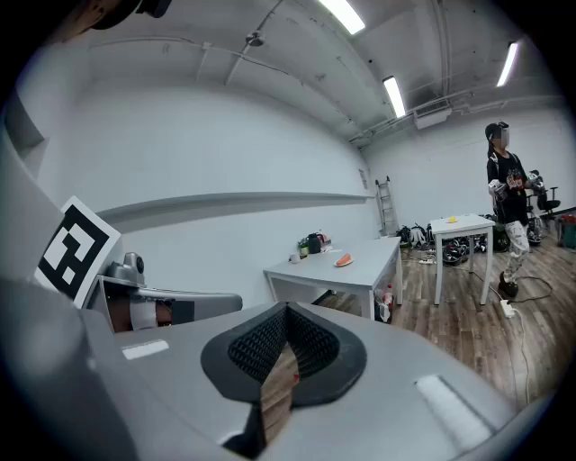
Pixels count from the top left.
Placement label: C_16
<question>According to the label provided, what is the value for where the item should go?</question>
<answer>C_16</answer>
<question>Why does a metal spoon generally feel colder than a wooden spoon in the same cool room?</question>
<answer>Metal conducts heat away from the hand more quickly than wood does.</answer>
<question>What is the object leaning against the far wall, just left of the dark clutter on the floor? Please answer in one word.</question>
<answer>Ladder</answer>
<question>Depth check: is the surface at x=343, y=221 in front of the point at x=343, y=261 from the camera's point of view?</question>
<answer>nope</answer>
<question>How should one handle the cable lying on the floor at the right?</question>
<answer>It should be lifted gently and moved clear of the walking area without being pulled taut.</answer>
<question>Is it more than 0.9 metres from the camera to the surface at x=238, y=127?</question>
<answer>yep</answer>
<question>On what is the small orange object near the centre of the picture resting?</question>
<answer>On a white table</answer>
